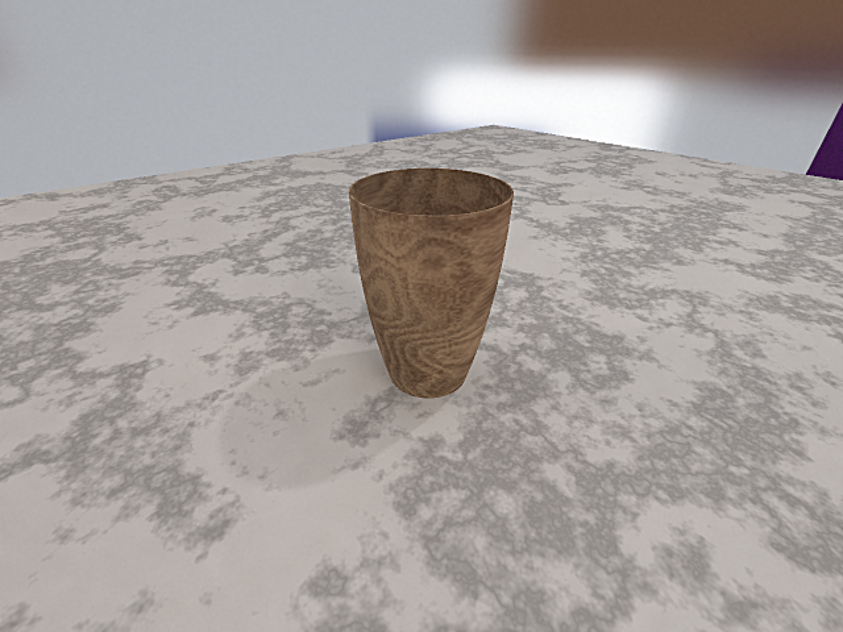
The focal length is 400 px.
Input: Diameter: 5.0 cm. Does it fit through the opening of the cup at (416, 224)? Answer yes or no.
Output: Yes
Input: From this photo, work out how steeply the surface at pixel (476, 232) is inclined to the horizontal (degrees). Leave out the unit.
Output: 89
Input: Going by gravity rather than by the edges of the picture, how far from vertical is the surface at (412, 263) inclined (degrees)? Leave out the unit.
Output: 3
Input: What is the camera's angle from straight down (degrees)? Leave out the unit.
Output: 56
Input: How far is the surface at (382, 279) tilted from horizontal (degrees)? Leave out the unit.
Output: 86
